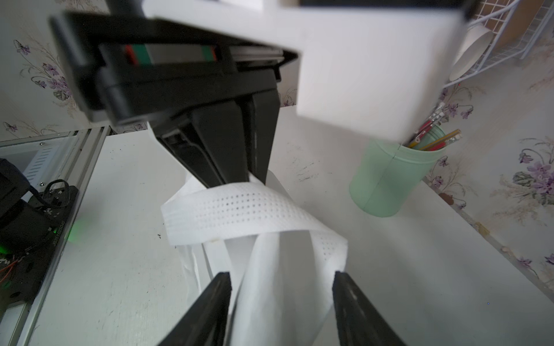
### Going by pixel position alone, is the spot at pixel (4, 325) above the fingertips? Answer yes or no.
no

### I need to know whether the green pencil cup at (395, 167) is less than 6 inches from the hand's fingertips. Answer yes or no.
no

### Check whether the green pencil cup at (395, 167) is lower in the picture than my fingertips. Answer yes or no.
no

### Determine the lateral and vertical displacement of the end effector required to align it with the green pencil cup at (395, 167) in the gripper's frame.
right by 7.0 inches, down by 1.6 inches

